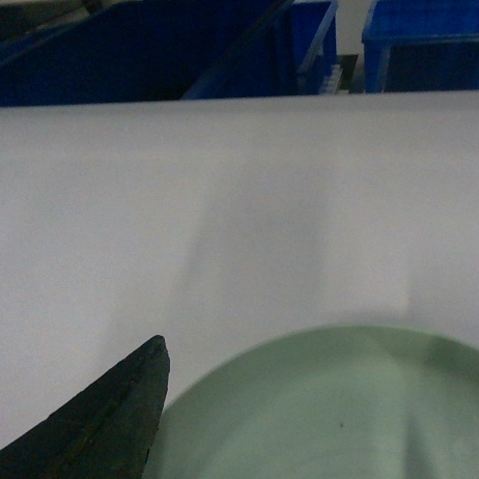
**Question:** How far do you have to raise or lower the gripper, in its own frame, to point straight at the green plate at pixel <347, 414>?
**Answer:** 63 millimetres down

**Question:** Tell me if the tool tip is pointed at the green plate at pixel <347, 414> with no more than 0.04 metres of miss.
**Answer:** no

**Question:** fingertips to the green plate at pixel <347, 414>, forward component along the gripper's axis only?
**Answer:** 33 millimetres

